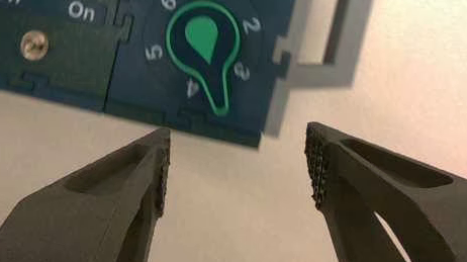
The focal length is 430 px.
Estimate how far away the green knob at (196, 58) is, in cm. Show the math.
Actual size ≈ 3.6 cm
Opposite edges: (172, 58), (236, 58)
Size in pixels = 236 − 172 = 64 px
Distance = focal length × actual size / size in pixels = 430 × 3.6 / 64 = 24.2 cm
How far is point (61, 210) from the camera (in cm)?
7.9
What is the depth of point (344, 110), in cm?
35.5
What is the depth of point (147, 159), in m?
0.107
